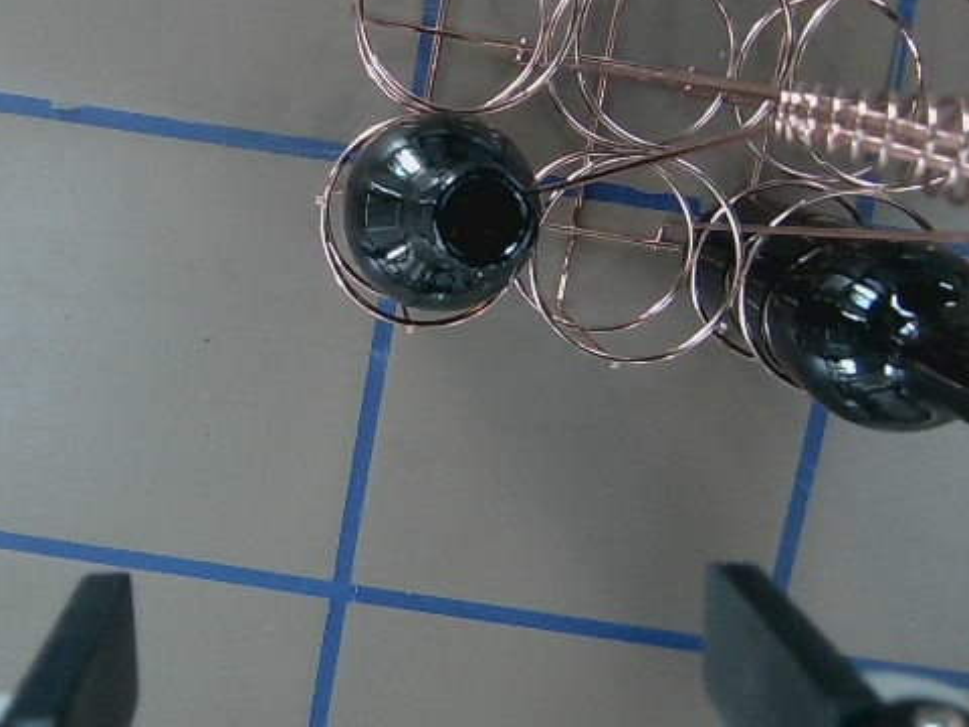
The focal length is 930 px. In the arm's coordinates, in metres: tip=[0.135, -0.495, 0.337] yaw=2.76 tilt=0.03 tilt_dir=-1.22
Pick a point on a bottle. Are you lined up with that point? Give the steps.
Bottle: at (441, 200)
Spot straight below the gripper: (383, 312)
Error right in the image ≈ 0.011 m
Error up in the image ≈ 0.064 m
Image right, in the arm's axes = (cos(yaw), sin(yaw)) = (cos(2.76), sin(2.76)) = (-0.928, 0.372)
Image up, in the arm's axes = (-sin(yaw), cos(yaw)) = (-0.372, -0.928)
Move = error right · image right + error up · image up = 0.011 · (-0.928, 0.372) + 0.064 · (-0.372, -0.928) = (-0.034, -0.055) m
Target = tip + move = (0.135, -0.495) + (-0.034, -0.055) = (0.101, -0.550) m
Length of the move = √((-0.034)² + (-0.055)²) = 0.065 m
Lined up (within 0.02 m)? 0.065 ≥ 0.02, so no
